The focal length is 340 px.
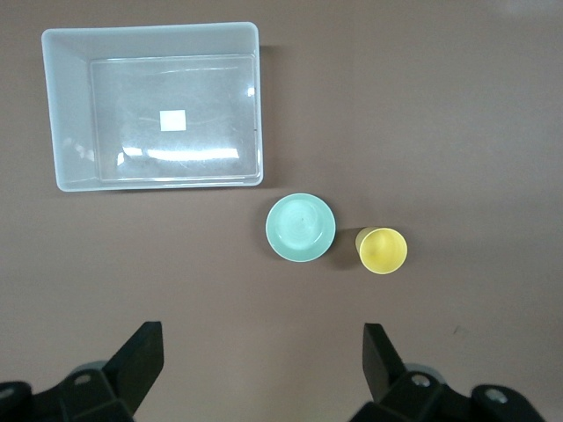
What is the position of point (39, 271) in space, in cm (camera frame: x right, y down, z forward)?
(-46.4, 10.7, 64.0)

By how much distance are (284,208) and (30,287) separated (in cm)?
50.7

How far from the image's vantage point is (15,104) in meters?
0.60

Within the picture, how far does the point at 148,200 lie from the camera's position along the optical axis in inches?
24.65

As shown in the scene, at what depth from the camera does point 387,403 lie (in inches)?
3.58

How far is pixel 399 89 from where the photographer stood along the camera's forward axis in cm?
60.5

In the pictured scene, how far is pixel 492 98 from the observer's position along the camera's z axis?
607 mm

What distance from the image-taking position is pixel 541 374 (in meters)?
0.67

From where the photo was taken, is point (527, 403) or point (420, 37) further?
point (420, 37)

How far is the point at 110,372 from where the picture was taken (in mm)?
115

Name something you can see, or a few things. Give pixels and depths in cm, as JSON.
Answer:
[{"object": "bowl", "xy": [300, 228], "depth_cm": 63.6}, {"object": "cup", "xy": [382, 251], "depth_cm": 61.0}]

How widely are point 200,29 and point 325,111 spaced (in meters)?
0.24

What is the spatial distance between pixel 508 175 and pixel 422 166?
16.1cm

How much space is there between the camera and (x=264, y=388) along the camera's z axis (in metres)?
0.67

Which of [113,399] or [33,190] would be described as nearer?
[113,399]

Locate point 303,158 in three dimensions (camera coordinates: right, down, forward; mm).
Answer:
(34, -102, 619)

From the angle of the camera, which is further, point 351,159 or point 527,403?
point 351,159

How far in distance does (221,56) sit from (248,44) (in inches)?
2.40
